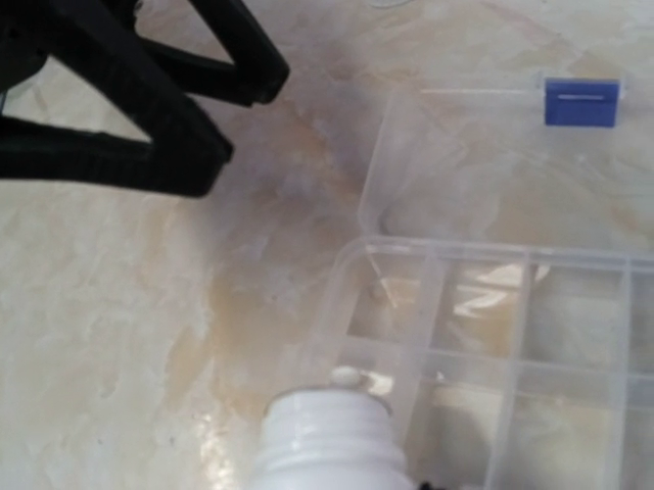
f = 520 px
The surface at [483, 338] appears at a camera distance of 13.6 centimeters.
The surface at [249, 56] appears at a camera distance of 15.5 centimeters.
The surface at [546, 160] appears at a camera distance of 16.6 centimeters.
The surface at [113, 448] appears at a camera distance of 15.2 centimeters.
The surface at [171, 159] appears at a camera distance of 11.0 centimeters.
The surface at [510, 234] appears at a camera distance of 15.3 centimeters.
